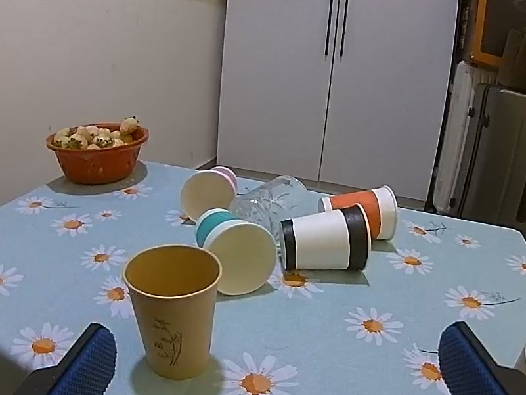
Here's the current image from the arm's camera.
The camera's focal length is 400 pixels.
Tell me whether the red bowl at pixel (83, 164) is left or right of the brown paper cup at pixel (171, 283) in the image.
left

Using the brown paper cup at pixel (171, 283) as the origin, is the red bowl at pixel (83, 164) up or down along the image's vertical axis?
up

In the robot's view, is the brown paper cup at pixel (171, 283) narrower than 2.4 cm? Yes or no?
No.

